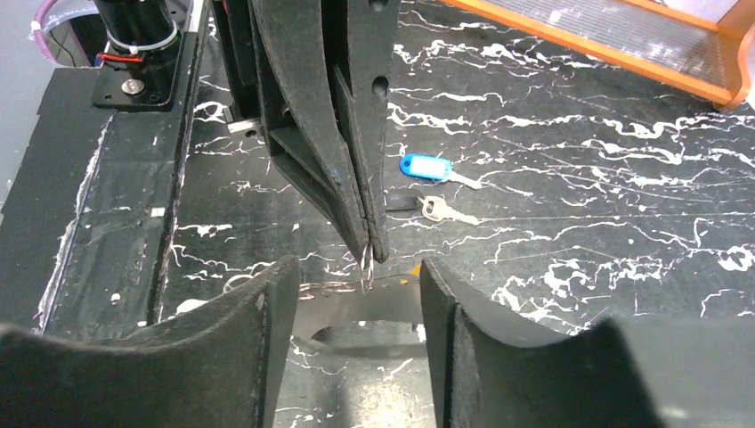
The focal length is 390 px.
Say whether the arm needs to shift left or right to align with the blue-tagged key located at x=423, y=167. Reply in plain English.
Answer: That's right.
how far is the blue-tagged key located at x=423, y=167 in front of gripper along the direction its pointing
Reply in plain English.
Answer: I'd say 19.3cm.
